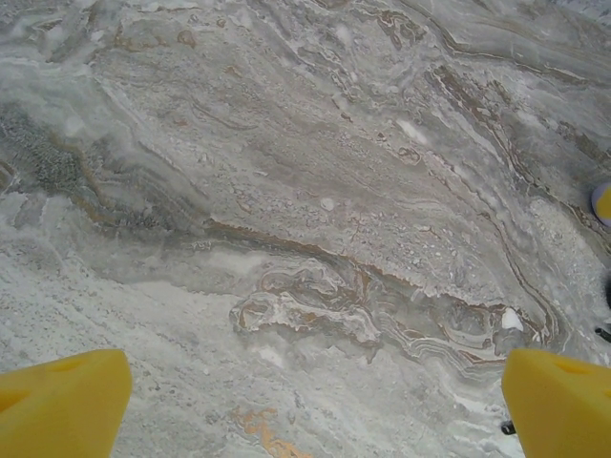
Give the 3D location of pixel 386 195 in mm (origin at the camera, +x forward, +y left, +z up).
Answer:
(303, -61, 28)

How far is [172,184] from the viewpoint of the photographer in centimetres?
25.0

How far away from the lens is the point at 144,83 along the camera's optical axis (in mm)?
265

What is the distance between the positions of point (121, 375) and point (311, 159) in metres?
0.22

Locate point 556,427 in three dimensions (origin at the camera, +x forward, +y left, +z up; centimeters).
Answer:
(7.6, -5.0, -4.1)

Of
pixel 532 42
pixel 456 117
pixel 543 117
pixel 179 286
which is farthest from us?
pixel 532 42

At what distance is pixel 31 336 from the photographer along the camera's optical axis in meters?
0.20

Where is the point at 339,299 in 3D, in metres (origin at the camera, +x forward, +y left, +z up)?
(0.263, -0.020, -0.049)

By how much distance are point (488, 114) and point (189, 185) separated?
30.0 centimetres

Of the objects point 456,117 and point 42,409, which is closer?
point 42,409

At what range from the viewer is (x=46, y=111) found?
0.780 feet

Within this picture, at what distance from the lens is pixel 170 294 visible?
0.23m

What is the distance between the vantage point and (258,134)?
11.12 inches

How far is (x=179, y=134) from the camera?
0.26m

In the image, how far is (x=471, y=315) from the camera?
0.29 meters

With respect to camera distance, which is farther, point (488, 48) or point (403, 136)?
point (488, 48)

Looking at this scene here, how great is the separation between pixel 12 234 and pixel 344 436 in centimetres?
23.2

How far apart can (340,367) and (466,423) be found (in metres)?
0.10

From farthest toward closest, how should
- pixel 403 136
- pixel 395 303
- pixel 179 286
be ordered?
pixel 403 136 > pixel 395 303 > pixel 179 286

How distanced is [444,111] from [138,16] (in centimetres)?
27.2

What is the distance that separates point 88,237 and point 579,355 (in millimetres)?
390

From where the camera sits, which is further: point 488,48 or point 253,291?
point 488,48

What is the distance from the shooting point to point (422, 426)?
0.834 ft
